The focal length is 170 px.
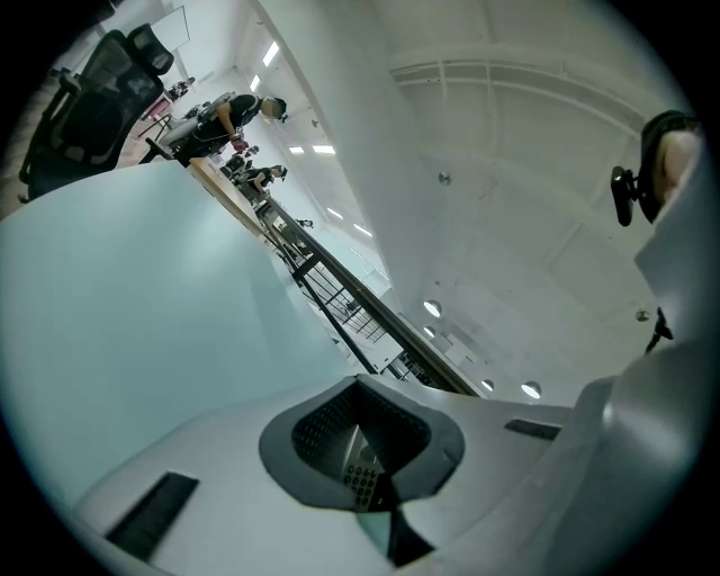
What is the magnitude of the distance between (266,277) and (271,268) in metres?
0.159

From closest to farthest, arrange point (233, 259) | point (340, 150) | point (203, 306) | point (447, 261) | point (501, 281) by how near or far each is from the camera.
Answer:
point (203, 306) < point (233, 259) < point (340, 150) < point (501, 281) < point (447, 261)

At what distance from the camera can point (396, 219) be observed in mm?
3524

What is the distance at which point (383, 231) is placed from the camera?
3622 mm

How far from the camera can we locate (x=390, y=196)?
300.0cm

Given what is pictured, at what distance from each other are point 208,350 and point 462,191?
3441mm

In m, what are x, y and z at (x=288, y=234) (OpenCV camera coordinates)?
(-1.180, -0.874, 2.640)

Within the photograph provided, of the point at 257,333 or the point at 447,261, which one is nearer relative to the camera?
the point at 257,333

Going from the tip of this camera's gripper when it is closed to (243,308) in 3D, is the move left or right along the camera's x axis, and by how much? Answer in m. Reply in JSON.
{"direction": "left", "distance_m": 0.252}

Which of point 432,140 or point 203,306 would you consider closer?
point 203,306

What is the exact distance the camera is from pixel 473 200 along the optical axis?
2.385 m

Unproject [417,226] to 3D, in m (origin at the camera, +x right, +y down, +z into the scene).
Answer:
(1.374, -1.418, 3.744)

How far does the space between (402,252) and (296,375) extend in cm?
442.0

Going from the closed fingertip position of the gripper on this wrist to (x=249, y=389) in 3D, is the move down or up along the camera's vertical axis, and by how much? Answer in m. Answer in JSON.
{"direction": "down", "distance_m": 0.085}

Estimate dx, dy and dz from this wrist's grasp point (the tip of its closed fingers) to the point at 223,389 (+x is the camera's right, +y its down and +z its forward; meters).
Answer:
(-0.168, 0.068, 0.039)

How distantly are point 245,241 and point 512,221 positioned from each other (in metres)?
3.380

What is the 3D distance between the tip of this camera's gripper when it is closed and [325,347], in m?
0.501

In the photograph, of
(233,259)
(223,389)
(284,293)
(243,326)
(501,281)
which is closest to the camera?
(223,389)

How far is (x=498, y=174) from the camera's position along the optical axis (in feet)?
5.853

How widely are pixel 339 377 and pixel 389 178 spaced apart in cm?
319.3

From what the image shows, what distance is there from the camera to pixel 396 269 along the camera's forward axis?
4.930 m

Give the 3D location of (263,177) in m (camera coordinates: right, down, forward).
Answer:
(-1.589, -1.829, 2.313)

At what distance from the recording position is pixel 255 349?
0.857 ft

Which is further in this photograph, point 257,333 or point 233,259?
point 233,259

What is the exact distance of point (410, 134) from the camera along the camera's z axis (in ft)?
7.129

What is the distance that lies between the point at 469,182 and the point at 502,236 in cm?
108.9

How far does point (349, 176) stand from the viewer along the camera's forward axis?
2.375 metres
